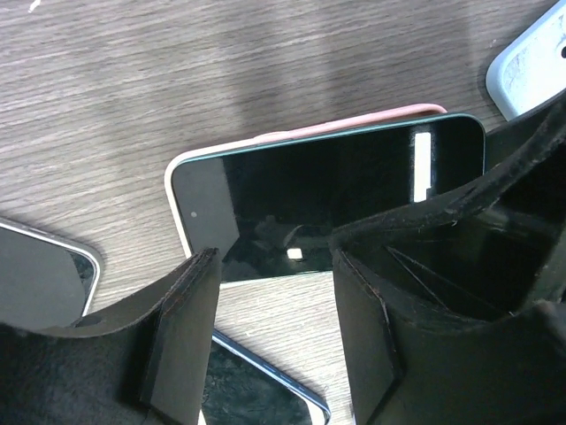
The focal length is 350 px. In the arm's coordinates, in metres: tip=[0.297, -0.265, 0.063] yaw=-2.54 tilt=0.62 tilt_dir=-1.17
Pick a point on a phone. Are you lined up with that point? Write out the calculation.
Phone: at (525, 75)
Going straight down, the gripper lands at: (267, 231)
Error right in the image ≈ 0.142 m
Error up in the image ≈ 0.080 m
Image right, in the arm's axes = (cos(yaw), sin(yaw)) = (cos(-2.54), sin(-2.54)) = (-0.824, -0.566)
Image up, in the arm's axes = (-sin(yaw), cos(yaw)) = (0.566, -0.824)
Move = error right × image right + error up × image up = 0.142 × (-0.824, -0.566) + 0.080 × (0.566, -0.824) = (-0.072, -0.146) m
Goal = tip + move = (0.297, -0.265) + (-0.072, -0.146) = (0.225, -0.411) m
Distance to move = √((-0.072)² + (-0.146)²) = 0.163 m
Lined up (within 0.02 m)? 0.163 ≥ 0.02, so no
